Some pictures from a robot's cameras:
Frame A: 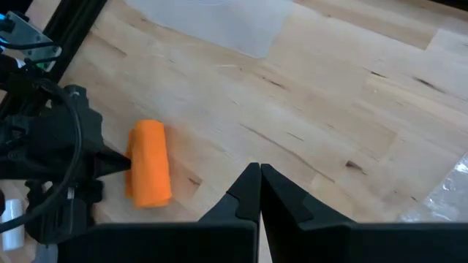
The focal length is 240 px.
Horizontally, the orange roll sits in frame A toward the left.
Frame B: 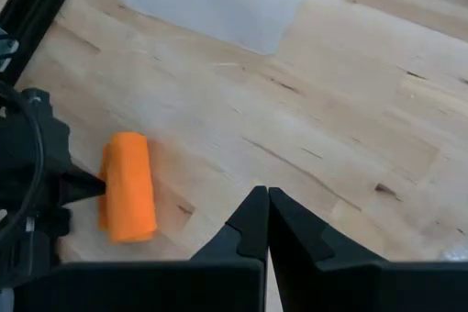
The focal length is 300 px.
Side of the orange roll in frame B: left.
